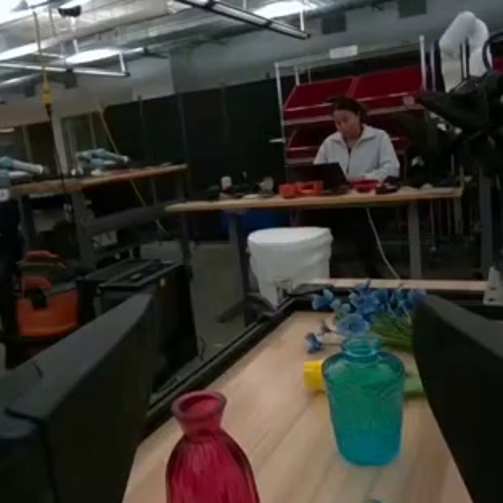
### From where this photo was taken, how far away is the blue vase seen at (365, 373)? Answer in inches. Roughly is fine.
17

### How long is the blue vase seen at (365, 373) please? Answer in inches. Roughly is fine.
4

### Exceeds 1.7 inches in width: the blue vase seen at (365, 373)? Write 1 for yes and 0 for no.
1

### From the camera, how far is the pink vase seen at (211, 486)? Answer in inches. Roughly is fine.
13

